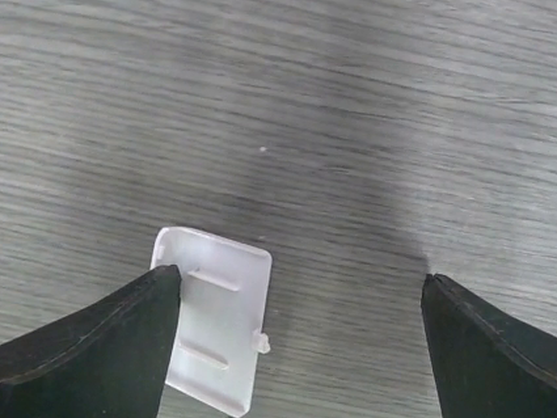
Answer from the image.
How far does pixel 118,316 sit from pixel 222,387 in mm? A rough figure will do. Leave out the unit. 65
the depth at pixel 64,299 in mm? A rough figure will do. Leave out the unit. 157
which one closer to camera, pixel 160,247 or pixel 118,316? pixel 118,316
Depth reading at pixel 195,307 in mm? A rough figure will do. Leave out the unit. 156
Give me the depth of pixel 63,169. Use mm. A rough figure will do. Leave out the unit. 151
